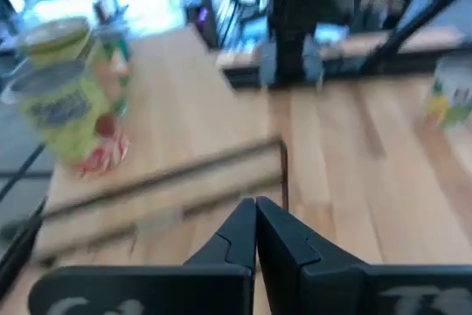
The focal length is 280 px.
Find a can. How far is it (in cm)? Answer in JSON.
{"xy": [59, 95], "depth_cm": 20.5}
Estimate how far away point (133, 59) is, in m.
0.439
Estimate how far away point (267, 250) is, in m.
0.085
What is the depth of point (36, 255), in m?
0.206
